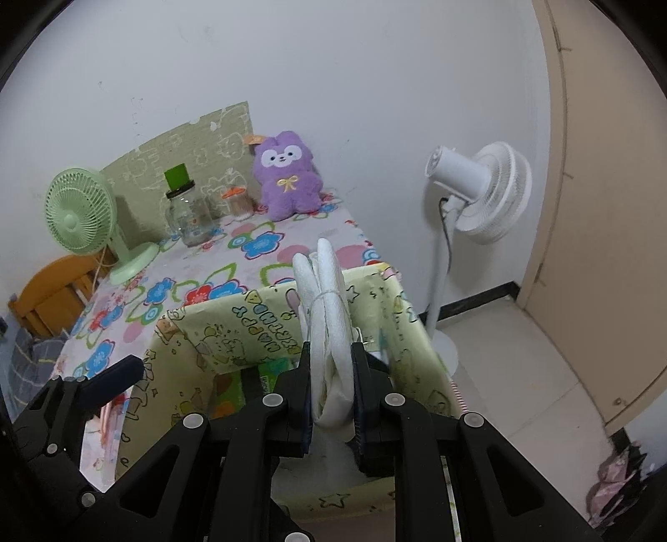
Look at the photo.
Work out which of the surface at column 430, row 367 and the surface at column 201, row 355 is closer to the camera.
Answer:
Going with the surface at column 430, row 367.
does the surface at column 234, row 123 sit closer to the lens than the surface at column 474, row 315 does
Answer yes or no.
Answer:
yes
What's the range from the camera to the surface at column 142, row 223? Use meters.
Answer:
Close to 0.581 m.
